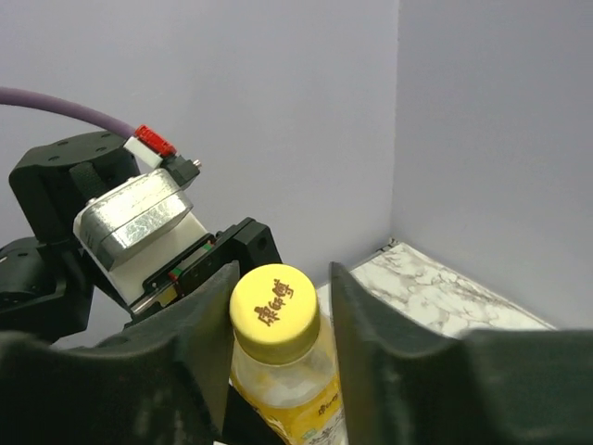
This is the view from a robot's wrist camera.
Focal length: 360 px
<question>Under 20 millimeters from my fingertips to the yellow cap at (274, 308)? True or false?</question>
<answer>false</answer>
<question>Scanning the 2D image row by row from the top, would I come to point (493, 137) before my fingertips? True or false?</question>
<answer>true</answer>
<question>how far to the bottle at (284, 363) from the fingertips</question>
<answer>40 millimeters</answer>
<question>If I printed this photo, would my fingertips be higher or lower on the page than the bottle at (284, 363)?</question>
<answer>higher</answer>
